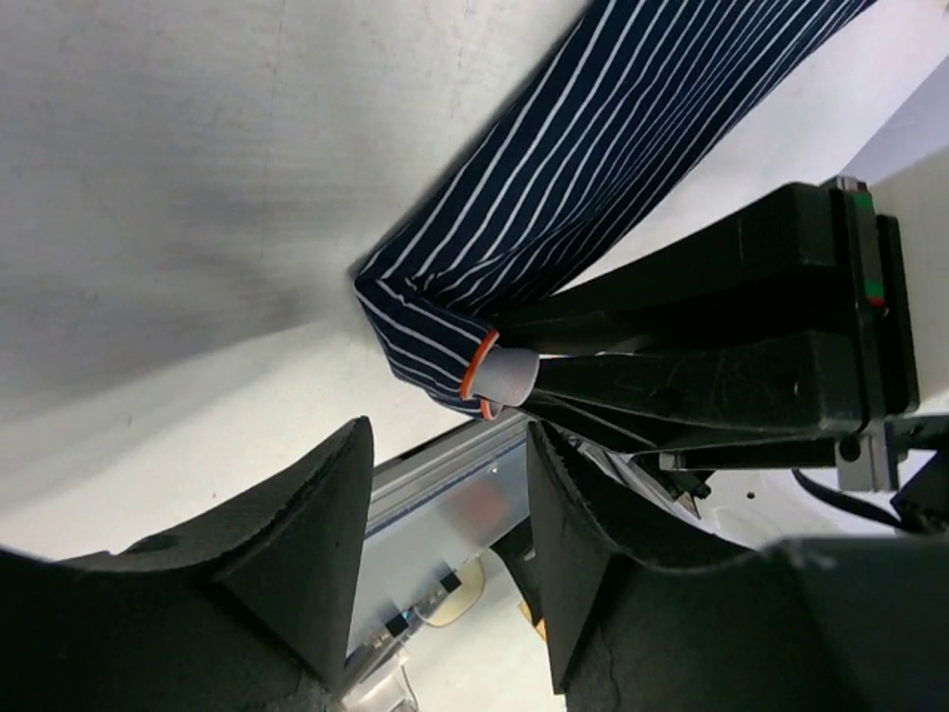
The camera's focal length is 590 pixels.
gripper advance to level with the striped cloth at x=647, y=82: 4 in
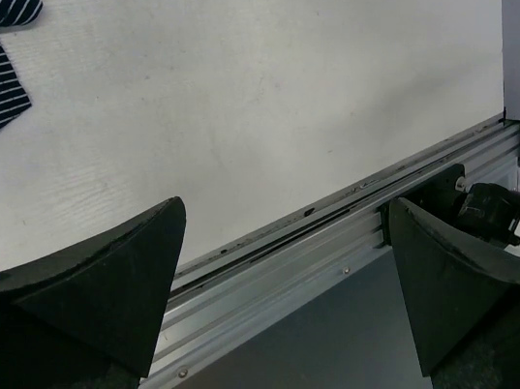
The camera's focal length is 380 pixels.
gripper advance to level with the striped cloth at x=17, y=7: 7 in
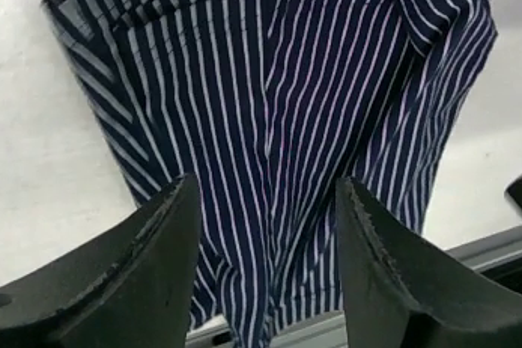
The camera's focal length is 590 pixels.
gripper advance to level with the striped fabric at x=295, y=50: 4 in
